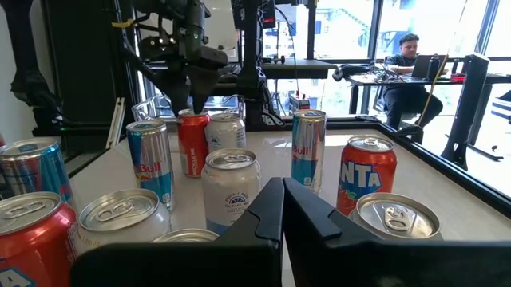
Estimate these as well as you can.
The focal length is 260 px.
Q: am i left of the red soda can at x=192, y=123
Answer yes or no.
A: no
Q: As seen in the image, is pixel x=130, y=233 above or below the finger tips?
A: Pixel x=130, y=233 appears below the finger tips in the image.
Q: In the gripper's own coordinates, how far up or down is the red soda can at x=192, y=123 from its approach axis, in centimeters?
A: Move the gripper 6.8 cm down.
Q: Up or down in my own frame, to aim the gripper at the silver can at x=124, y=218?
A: Move down.
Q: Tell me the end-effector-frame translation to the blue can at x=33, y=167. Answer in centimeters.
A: It's 25.8 cm left, 6.6 cm down and 15.6 cm forward.
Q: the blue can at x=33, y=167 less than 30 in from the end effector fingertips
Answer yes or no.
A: yes
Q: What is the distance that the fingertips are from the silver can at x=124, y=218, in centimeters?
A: 13.6 cm, roughly.
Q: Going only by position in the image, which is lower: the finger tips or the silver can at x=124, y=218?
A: In the image, the silver can at x=124, y=218 appears lower than the finger tips.
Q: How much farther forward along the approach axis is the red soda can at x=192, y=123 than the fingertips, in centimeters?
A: About 33.7 cm along the axis.
